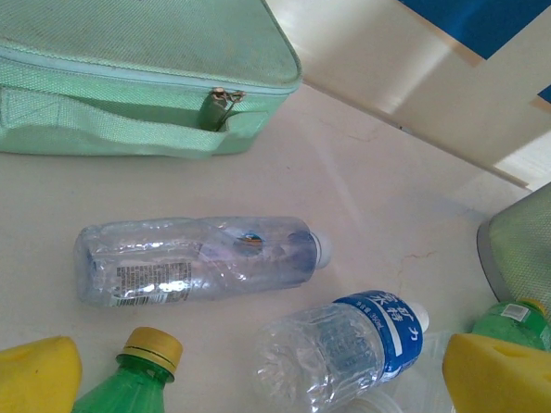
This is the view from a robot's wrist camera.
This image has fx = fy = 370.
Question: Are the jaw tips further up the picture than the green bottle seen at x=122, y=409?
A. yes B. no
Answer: A

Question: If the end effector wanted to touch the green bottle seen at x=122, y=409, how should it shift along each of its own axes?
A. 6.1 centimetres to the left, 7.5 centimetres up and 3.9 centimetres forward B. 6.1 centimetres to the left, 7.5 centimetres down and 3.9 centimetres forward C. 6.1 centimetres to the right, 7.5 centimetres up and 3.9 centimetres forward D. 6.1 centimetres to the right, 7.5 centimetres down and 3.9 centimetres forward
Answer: B

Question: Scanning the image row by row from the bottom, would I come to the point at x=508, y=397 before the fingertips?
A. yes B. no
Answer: A

